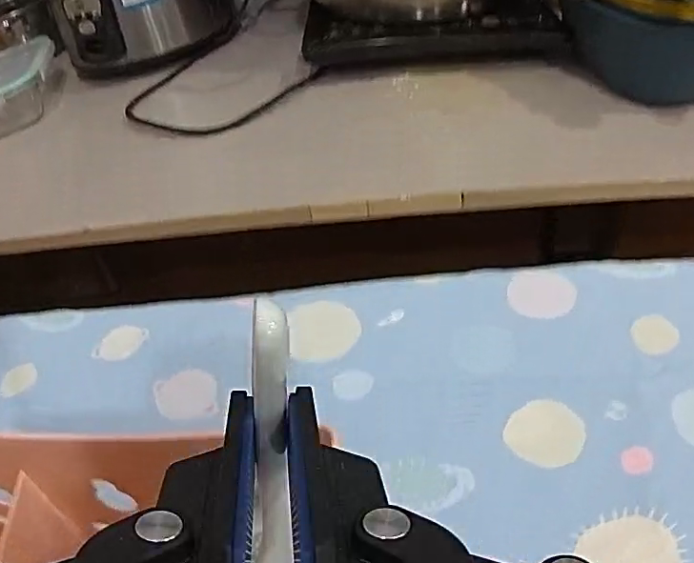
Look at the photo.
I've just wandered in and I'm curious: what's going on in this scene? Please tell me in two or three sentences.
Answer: A black gripper with blue-lined fingers is holding a slim, white, glossy object upright above a light blue cloth with a planet-like print. An orange container sits at the lower left. Behind the cloth is a pale countertop with a silver and black appliance, a black cooktop-like device and a dark blue container.
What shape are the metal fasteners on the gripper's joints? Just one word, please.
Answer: Round
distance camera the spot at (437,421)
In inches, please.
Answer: 13 in
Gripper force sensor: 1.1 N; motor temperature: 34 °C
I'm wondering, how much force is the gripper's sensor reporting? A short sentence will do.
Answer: The gripper force sensor reads 1.1 N.
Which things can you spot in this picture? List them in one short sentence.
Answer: I can see a gripper, a slim white object, a patterned cloth, an orange container, a countertop, a black cord, a silver and black appliance, a black cooktop-like device, a clear container and a dark blue container.
